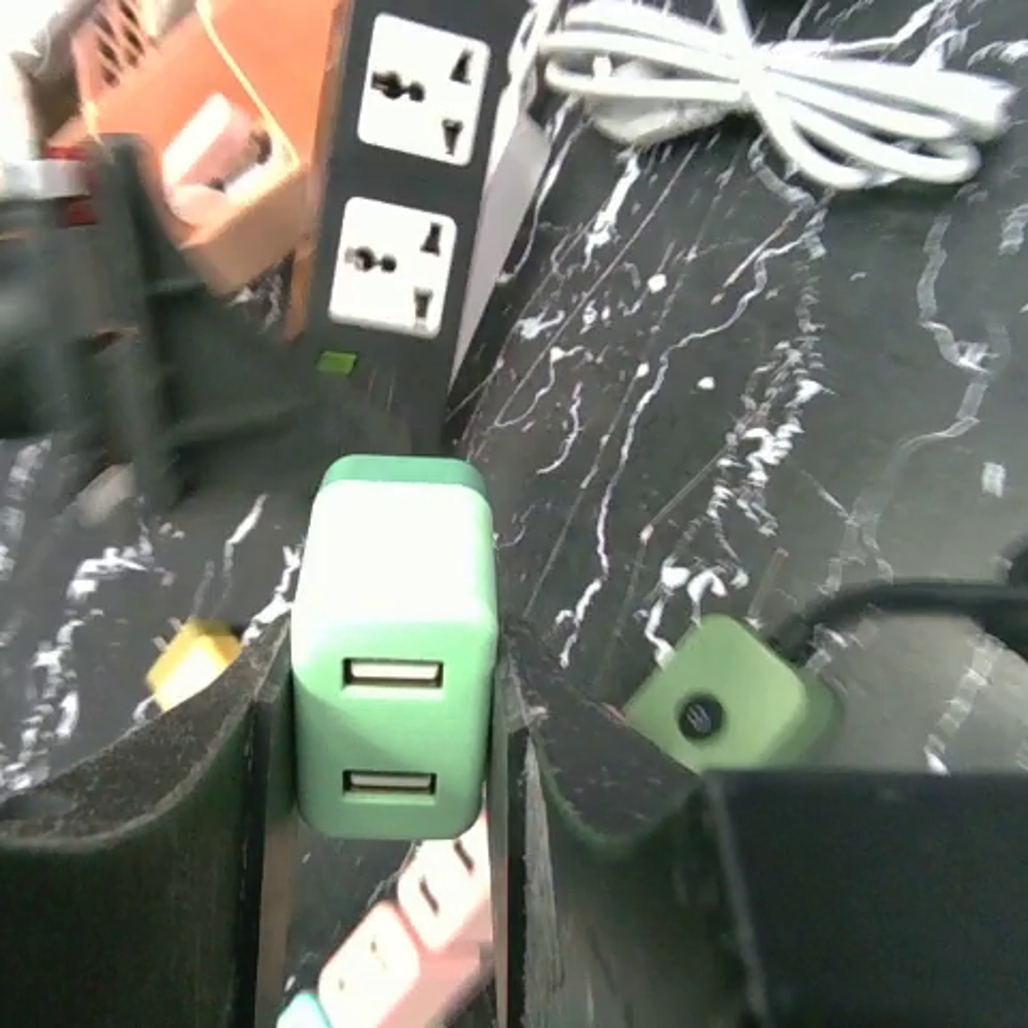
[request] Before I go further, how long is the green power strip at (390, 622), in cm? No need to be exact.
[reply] Approx. 6 centimetres.
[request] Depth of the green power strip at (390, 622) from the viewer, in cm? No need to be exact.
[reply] Approx. 12 centimetres.
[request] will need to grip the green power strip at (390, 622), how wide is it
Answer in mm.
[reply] Approx. 26 millimetres.
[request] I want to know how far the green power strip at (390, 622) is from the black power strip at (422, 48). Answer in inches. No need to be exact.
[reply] Approx. 8 inches.
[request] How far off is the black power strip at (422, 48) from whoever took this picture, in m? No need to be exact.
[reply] Approx. 0.26 metres.
